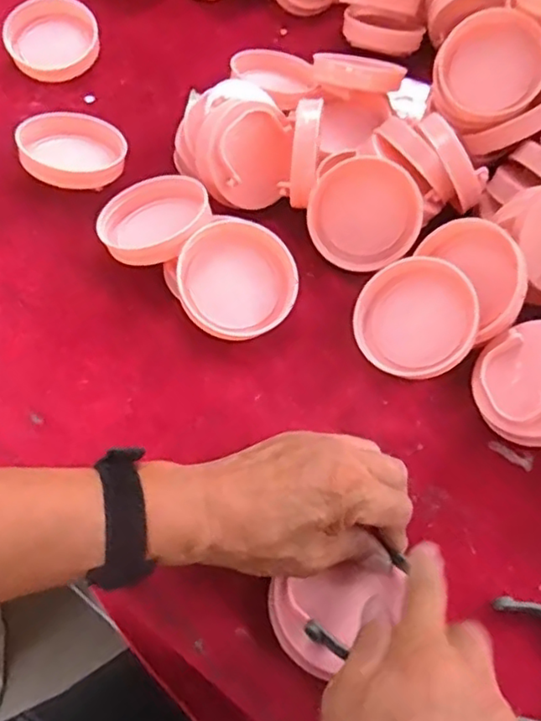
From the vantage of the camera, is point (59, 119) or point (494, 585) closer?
point (494, 585)

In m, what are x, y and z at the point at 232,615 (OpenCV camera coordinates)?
(-0.023, 0.157, 0.379)

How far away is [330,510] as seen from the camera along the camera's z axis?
34.0 centimetres

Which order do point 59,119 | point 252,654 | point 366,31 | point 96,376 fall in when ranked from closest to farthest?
1. point 252,654
2. point 96,376
3. point 59,119
4. point 366,31

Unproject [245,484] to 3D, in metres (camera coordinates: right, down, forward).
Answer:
(-0.014, 0.069, 0.344)

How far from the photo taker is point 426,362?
0.472 meters

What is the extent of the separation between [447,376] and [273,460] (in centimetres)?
19.5

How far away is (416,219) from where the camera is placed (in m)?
0.520

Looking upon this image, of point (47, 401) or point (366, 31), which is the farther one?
point (366, 31)

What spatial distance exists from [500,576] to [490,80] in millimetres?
426

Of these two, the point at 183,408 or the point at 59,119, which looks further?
the point at 59,119

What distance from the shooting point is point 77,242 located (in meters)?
0.524

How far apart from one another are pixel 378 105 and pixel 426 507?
377 mm

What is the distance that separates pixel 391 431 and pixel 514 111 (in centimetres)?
31.5

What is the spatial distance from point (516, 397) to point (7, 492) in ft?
1.123

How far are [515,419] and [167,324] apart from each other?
0.269 m

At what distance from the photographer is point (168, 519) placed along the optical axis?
1.051 feet

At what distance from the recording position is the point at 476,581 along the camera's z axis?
414mm

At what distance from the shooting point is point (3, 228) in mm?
529

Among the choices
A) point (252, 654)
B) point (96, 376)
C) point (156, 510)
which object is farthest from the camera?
point (96, 376)

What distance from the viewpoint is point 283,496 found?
1.119ft

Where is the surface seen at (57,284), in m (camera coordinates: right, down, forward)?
(-0.173, -0.061, 0.506)

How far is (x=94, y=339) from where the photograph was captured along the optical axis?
48.2cm
